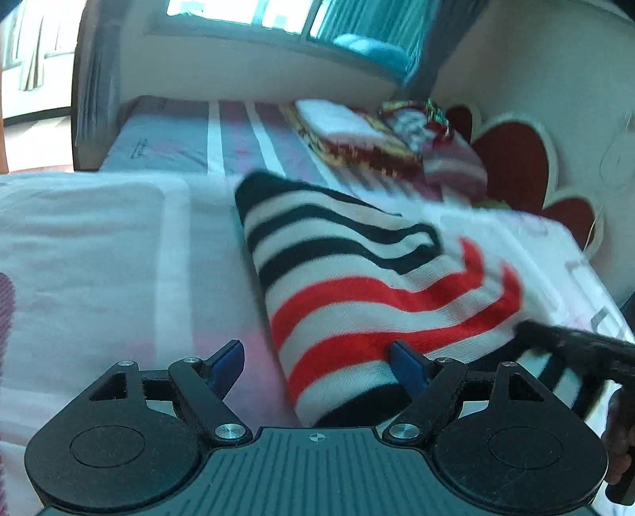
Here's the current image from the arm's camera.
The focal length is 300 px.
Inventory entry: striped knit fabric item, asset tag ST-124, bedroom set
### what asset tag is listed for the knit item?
ST-124

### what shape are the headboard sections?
Rounded, like petals or hearts

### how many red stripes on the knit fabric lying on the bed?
There are two red stripes.

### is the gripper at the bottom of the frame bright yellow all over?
No, it's mostly black and dark gray.

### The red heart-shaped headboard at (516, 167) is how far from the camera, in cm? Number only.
135.4

